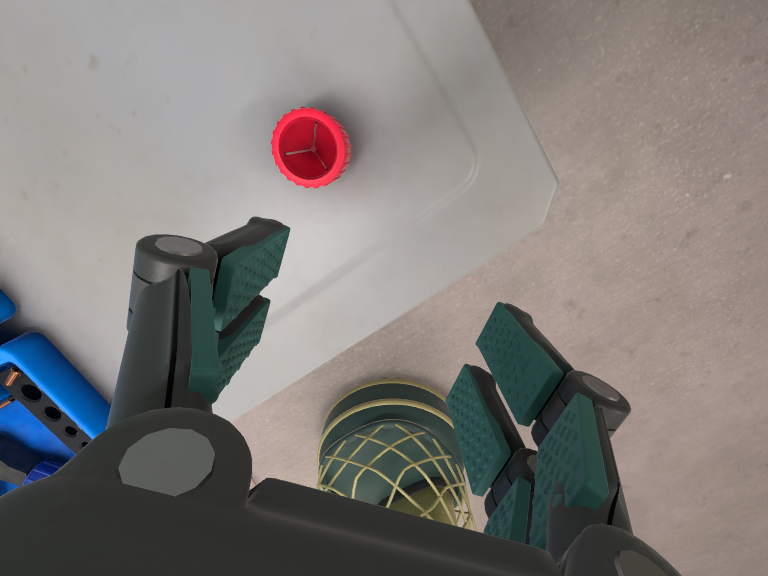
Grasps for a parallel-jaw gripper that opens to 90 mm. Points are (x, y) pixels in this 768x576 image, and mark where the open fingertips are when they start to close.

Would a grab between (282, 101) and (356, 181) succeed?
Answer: Yes

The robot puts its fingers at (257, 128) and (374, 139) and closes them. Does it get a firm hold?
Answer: Yes

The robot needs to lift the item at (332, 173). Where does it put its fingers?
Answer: [[312, 94], [319, 198]]

